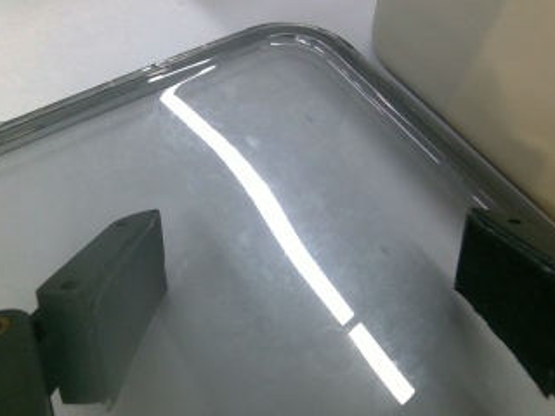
- the point at x=533, y=335 range from camera: 7.0 cm
- the point at x=528, y=82 depth: 9.9 cm
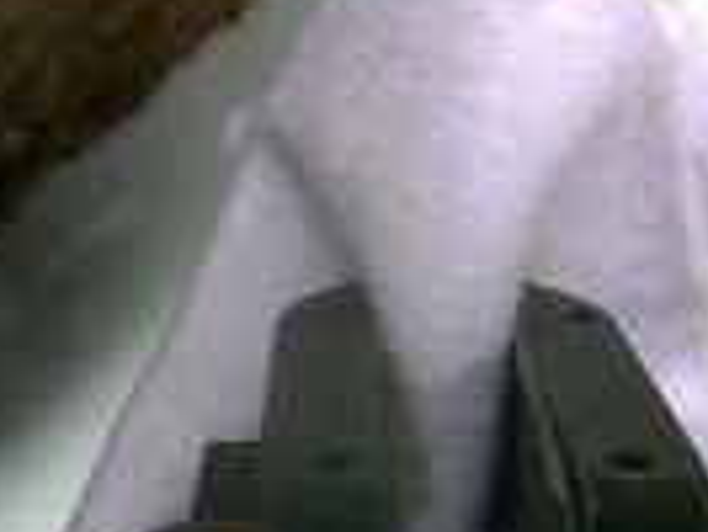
- the point at x=433, y=109 range from camera: 9.9 cm
- the point at x=13, y=82 depth: 14.9 cm
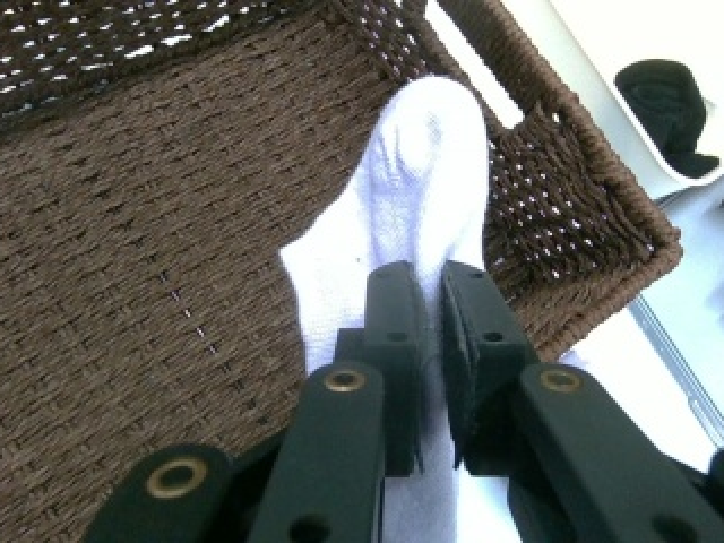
- the point at x=539, y=492 range from camera: 6.7 cm
- the point at x=722, y=64 depth: 37.5 cm
